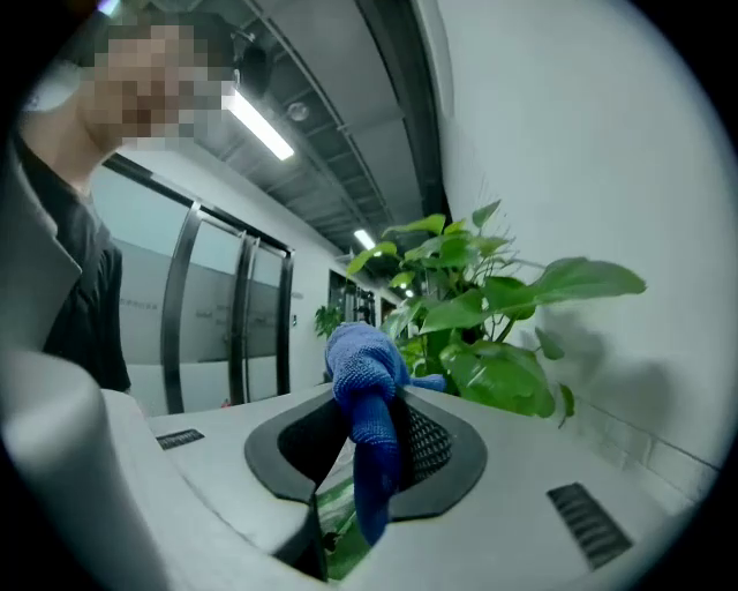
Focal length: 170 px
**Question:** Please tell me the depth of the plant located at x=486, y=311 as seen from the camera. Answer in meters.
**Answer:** 0.26

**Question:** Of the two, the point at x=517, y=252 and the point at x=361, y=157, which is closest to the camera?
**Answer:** point at x=517, y=252

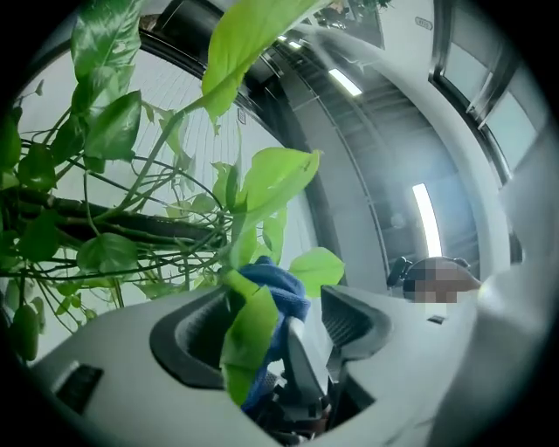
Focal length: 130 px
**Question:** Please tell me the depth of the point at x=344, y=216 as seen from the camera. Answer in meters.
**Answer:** 1.82

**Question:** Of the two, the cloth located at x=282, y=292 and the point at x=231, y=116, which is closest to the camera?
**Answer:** cloth located at x=282, y=292

